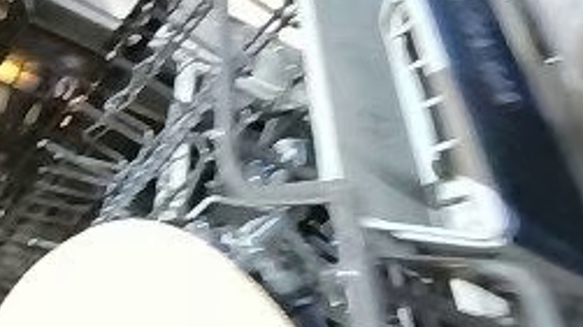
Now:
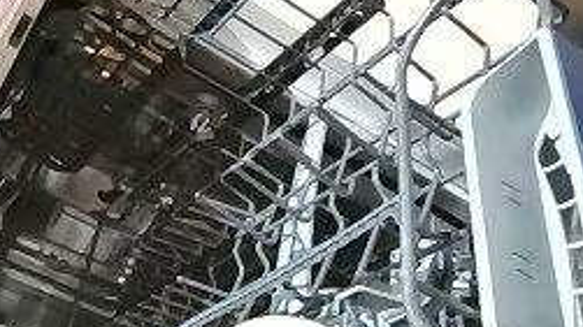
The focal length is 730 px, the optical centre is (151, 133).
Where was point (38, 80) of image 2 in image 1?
out of view
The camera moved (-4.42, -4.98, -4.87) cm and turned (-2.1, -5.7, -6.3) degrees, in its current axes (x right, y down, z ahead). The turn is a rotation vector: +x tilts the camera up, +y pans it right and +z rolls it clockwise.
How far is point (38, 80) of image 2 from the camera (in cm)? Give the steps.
Match in image 1: out of view, so can't triangulate
Depth ≈ 57.0 cm
